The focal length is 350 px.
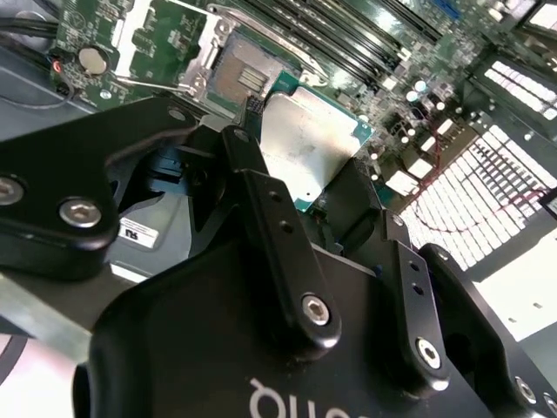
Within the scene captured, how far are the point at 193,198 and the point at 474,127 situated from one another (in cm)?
24.1

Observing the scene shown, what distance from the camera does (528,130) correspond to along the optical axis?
21.7cm

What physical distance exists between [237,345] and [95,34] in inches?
11.08

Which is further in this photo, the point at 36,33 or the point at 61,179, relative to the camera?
the point at 36,33

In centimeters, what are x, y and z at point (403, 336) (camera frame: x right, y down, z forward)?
(2.8, 2.8, 7.6)

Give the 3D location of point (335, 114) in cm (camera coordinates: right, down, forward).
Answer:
(2.5, -3.9, 14.4)

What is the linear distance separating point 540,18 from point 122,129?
0.954 ft

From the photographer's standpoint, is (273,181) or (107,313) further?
(273,181)

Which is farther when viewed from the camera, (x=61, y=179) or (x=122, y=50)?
(x=122, y=50)

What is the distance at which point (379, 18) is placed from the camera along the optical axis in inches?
9.53

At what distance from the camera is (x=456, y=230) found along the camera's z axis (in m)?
0.236

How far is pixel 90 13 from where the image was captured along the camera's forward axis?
249 mm

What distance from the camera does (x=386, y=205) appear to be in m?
0.326

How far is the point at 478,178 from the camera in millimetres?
240

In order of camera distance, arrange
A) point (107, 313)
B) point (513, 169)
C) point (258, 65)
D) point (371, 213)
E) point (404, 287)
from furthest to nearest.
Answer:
point (258, 65) > point (513, 169) > point (371, 213) > point (404, 287) > point (107, 313)

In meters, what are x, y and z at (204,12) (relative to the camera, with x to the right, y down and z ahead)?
(-0.047, -0.128, 0.224)

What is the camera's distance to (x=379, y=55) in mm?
255

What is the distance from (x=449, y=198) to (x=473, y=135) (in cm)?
5.4

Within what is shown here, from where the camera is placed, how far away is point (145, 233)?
23.4 centimetres

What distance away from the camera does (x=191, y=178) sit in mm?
110

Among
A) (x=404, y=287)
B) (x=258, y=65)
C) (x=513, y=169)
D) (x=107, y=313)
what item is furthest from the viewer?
(x=258, y=65)

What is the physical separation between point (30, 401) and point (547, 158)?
0.449 m
